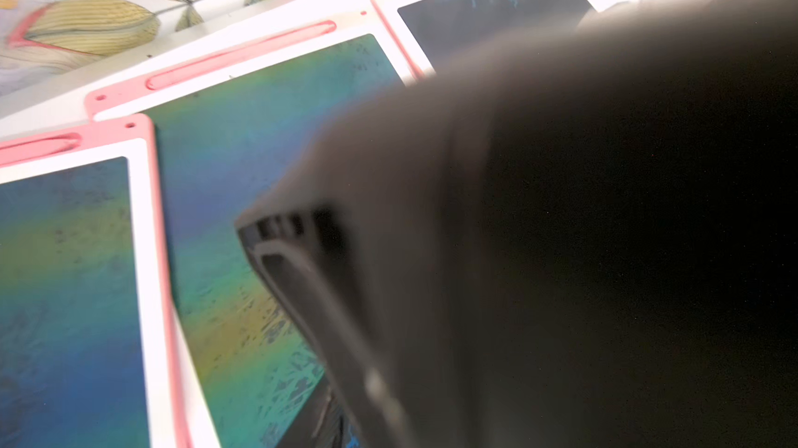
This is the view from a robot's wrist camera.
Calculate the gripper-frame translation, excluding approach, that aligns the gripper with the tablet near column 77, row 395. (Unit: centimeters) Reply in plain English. The move is 14.7 cm left and 4.6 cm down.
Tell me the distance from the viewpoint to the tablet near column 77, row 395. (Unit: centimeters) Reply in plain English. That's 13.5 cm.
